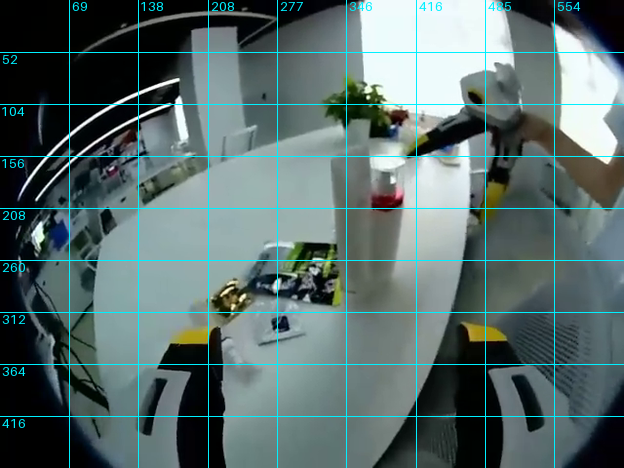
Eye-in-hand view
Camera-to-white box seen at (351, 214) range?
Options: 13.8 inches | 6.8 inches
6.8 inches
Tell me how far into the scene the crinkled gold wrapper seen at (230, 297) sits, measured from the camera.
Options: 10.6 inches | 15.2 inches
10.6 inches
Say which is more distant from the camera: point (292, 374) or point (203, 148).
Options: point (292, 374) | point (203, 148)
point (203, 148)
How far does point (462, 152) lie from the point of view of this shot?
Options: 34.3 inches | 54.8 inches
34.3 inches
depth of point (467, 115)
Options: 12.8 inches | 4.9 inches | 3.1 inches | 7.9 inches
7.9 inches
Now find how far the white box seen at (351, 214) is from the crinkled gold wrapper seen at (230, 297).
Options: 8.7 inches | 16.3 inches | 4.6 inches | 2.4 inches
8.7 inches
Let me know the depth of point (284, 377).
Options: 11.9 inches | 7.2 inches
7.2 inches
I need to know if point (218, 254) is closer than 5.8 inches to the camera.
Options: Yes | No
No
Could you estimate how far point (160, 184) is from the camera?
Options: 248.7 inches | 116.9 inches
116.9 inches
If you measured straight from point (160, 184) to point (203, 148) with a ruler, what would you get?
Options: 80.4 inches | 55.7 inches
80.4 inches
